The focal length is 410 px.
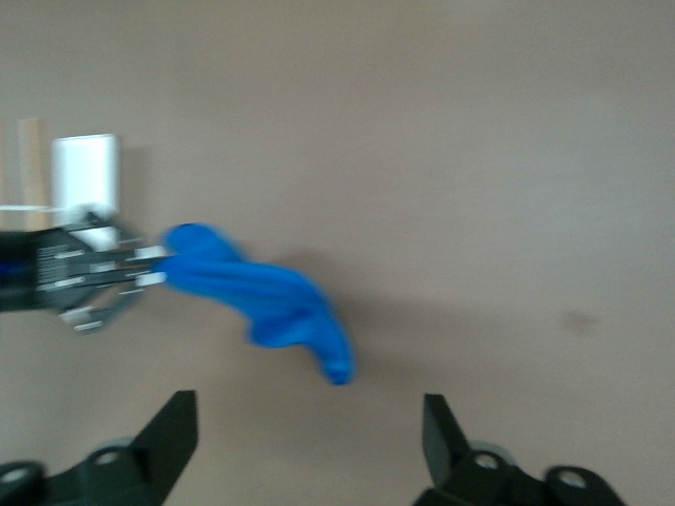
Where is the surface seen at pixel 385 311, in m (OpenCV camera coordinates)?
(0.057, 0.072, 0.515)

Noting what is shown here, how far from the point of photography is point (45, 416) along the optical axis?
70.1cm

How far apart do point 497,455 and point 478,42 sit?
0.487m

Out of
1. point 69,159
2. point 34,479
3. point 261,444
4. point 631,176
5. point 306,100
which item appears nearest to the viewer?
point 34,479

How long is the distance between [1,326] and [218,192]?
1.674ft

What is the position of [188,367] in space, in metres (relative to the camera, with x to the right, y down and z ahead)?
(-0.227, 0.169, 0.608)

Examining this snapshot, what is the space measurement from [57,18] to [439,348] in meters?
0.790

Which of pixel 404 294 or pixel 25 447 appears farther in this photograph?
pixel 25 447

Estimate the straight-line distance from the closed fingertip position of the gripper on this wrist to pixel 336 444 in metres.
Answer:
0.422

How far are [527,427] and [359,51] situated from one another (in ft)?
1.636

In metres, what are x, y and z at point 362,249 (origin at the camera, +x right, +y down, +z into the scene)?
(0.028, -0.007, 0.522)

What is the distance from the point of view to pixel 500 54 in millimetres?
464

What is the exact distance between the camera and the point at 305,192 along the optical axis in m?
0.543

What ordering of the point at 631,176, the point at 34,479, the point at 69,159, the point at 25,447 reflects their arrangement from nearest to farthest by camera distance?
the point at 34,479 < the point at 631,176 < the point at 69,159 < the point at 25,447

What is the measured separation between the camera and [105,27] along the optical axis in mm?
637

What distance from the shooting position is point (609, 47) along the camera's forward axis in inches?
17.01

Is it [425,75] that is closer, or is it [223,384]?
[425,75]

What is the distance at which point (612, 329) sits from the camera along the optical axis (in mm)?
439

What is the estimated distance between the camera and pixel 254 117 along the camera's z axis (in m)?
0.562

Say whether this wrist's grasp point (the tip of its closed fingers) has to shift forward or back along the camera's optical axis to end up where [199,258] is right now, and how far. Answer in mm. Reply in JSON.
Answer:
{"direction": "forward", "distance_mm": 255}

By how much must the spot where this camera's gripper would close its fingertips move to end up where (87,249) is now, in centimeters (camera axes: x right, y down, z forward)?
(-22.5, -6.5, 21.4)

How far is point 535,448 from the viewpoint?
0.466 meters

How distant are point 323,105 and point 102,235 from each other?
30.5 centimetres

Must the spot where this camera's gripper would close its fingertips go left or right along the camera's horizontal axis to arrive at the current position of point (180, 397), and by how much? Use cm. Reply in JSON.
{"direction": "left", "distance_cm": 4.4}

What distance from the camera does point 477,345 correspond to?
0.482m

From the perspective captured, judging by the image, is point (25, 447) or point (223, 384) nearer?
point (223, 384)

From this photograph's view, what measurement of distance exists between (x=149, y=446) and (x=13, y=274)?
0.337 meters
